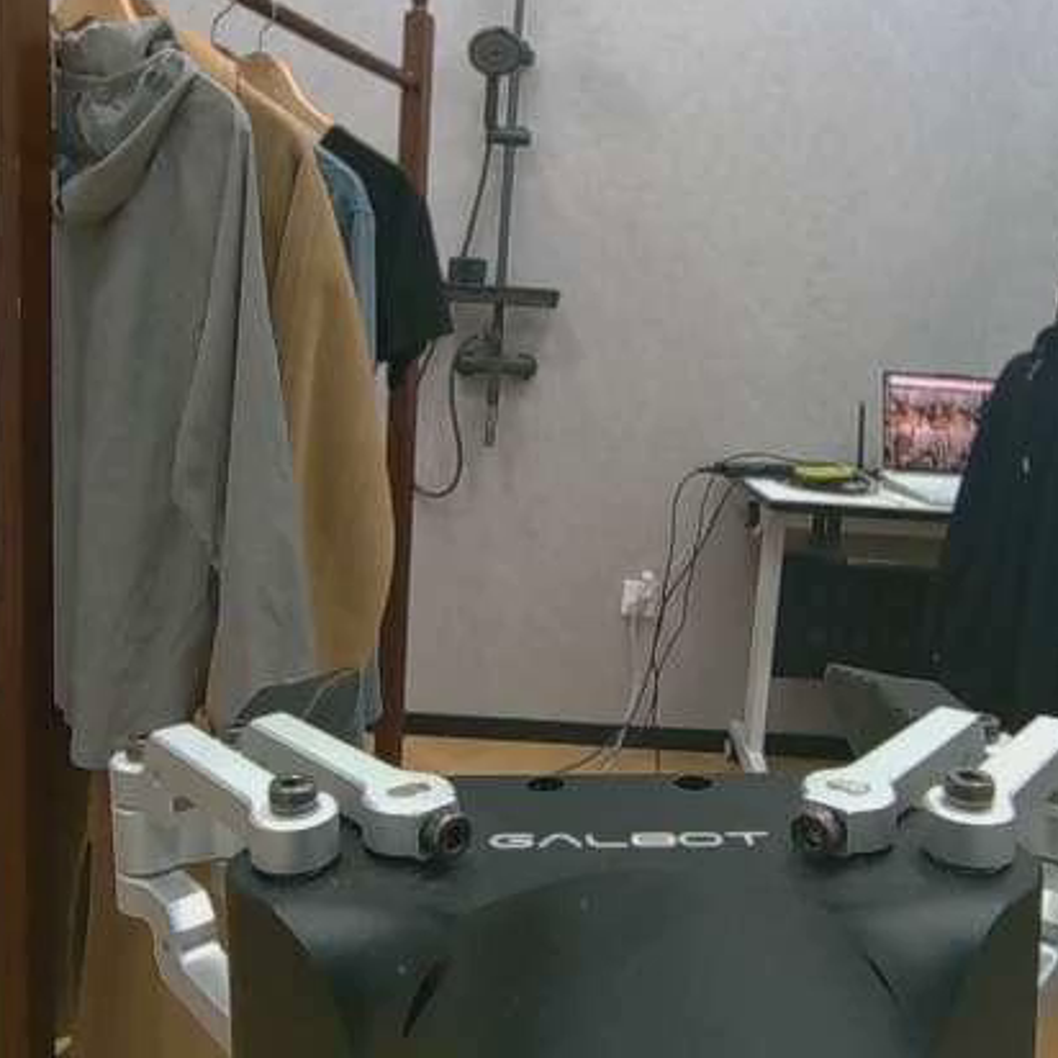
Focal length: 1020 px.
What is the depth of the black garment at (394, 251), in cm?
114.4
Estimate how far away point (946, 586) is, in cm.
176.2
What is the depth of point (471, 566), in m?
2.524
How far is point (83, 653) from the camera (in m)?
0.938
